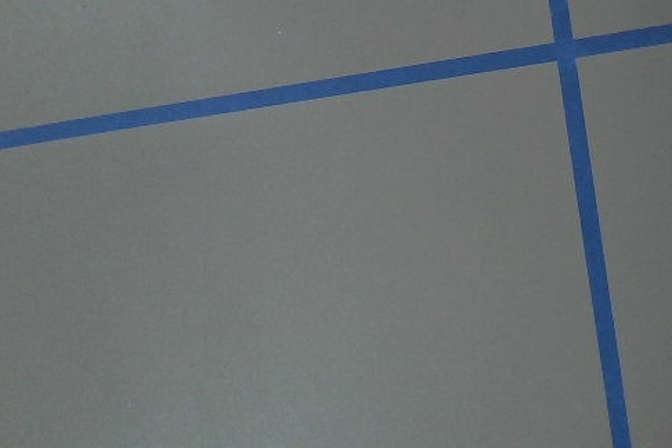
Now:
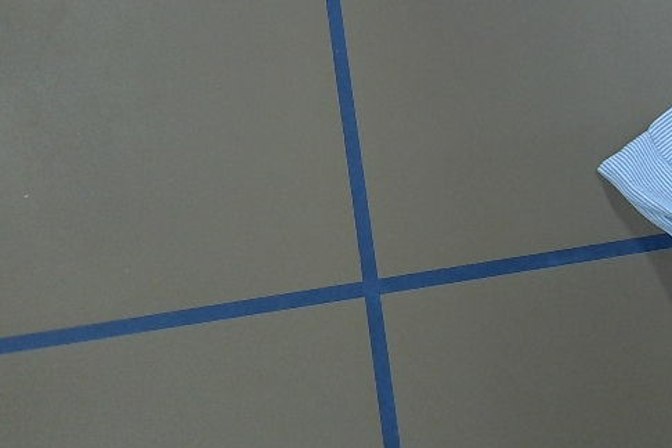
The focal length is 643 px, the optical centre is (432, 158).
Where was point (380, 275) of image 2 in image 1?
[576, 37]
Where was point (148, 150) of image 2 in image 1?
out of view
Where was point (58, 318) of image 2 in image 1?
[212, 85]
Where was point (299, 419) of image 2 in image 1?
[484, 194]
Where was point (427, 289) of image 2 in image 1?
[634, 51]
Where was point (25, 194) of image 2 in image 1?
out of view
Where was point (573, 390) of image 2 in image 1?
out of view
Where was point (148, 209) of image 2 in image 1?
out of view
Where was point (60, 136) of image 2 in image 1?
out of view
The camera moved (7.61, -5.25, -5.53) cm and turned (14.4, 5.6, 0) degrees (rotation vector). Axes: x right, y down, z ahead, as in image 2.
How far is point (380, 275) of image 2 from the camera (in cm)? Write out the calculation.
Same point in image 1: (576, 37)
Lens distortion: small
Corrected for the turn = (576, 37) rotated by (-14.4, -5.6, 0) degrees = (509, 201)
Disparity in x = 509 − 380 = 129 px
Pixels from centre = 509 − 432 = 77 px
Depth = (focal length × move right − pixels from centre × move ahead) / disparity = (643 × 7.61 − 77 × (-5.53)) / 129 = (4893.23 − (-425.81)) / 129 = 5319.04 / 129 = 41.2 cm
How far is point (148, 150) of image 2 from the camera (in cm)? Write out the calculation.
Same point in image 1: out of view, so can't triangulate
Estimated depth ≈ 43.0 cm
